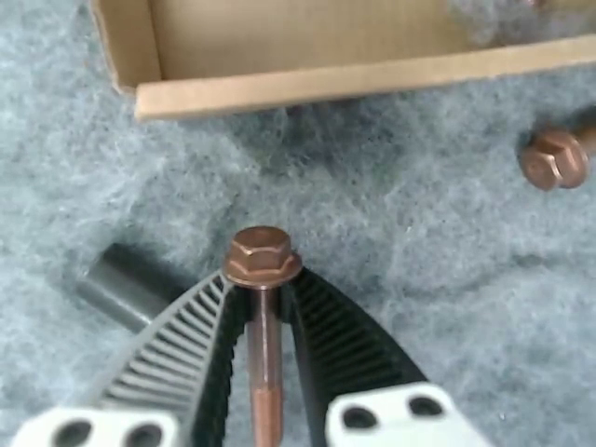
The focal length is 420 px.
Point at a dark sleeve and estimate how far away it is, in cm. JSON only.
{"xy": [118, 285], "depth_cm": 11.7}
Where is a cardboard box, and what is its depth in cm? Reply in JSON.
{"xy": [306, 83], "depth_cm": 7.8}
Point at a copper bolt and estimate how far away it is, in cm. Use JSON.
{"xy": [265, 326], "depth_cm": 11.3}
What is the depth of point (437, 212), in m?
0.13
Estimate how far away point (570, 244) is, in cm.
13.0
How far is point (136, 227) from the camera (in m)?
0.12
